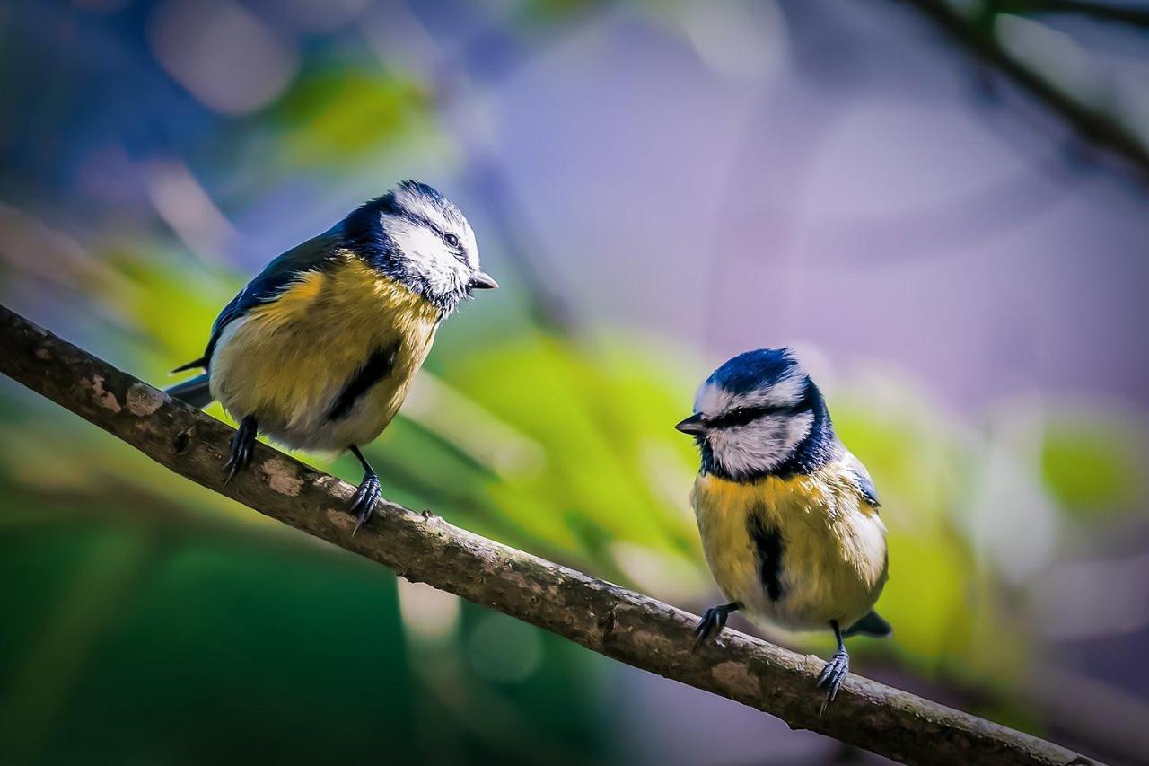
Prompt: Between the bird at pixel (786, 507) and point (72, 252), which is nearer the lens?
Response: The closer one is the bird at pixel (786, 507).

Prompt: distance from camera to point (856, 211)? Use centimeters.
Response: Around 40.6 cm.

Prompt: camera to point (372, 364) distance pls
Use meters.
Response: It's 0.291 m away.

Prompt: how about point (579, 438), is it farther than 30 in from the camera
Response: No

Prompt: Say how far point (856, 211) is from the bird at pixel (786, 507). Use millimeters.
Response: Close to 141 mm.

